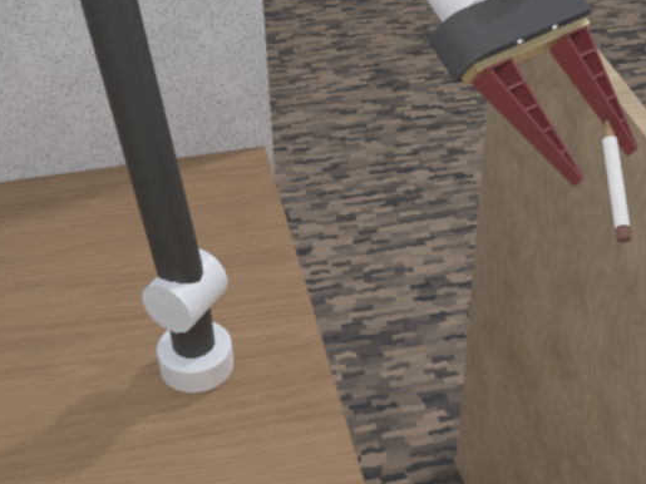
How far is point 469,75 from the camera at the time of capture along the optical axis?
0.65 metres

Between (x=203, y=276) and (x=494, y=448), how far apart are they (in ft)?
2.60

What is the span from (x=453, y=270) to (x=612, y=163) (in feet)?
5.26

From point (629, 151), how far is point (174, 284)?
16.88 inches

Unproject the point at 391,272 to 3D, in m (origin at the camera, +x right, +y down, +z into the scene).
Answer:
(0.148, 0.066, 2.256)

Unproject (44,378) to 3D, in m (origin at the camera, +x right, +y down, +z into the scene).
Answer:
(-0.270, 0.132, 1.029)

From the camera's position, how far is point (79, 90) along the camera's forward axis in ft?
4.02

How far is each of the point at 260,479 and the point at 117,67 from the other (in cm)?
37.6

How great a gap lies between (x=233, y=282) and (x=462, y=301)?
1123 mm

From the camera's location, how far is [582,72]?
68.3cm

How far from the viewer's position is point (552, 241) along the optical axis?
1217 millimetres

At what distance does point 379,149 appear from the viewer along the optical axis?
2610 mm

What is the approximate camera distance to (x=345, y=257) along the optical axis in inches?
90.50

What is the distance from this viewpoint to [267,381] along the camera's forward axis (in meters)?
1.02

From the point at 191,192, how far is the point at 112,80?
0.44 m

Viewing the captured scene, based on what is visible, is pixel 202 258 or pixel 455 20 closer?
pixel 455 20

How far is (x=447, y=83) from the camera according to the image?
2842 mm

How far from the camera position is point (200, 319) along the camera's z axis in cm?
96.8

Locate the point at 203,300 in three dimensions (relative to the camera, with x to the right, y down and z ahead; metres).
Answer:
(-0.107, 0.053, 0.948)
